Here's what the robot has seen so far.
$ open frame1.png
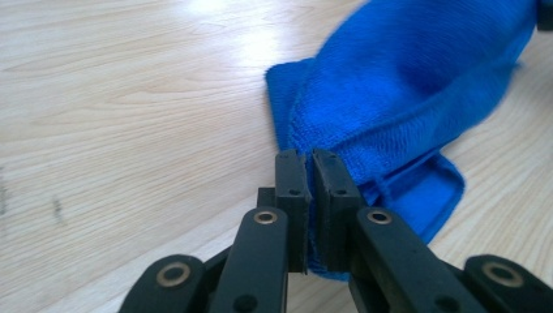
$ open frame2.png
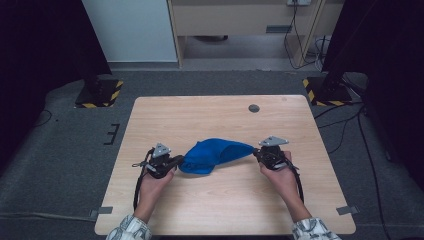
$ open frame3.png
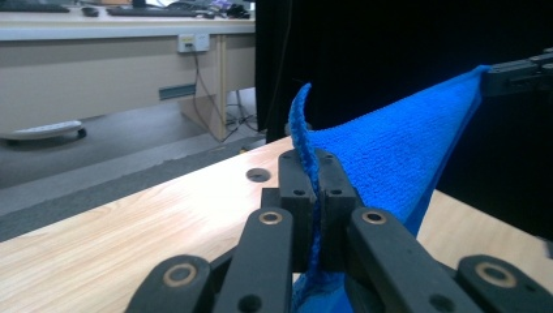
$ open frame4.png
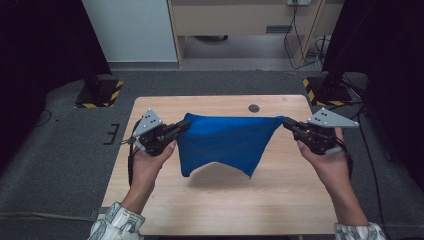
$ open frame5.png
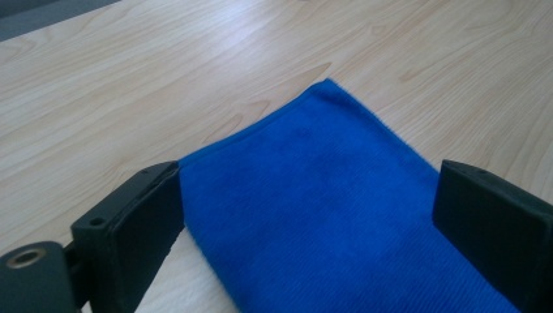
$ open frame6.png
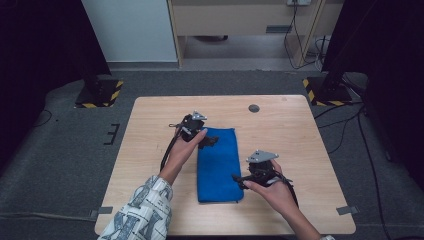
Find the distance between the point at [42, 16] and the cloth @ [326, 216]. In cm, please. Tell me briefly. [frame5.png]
Estimated: 31.1 centimetres.
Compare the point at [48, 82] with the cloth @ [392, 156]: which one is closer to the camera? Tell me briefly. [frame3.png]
Closer: the cloth @ [392, 156]
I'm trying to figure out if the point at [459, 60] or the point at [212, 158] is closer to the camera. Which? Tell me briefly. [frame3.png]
The point at [459, 60].
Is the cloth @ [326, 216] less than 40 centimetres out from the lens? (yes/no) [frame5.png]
Yes
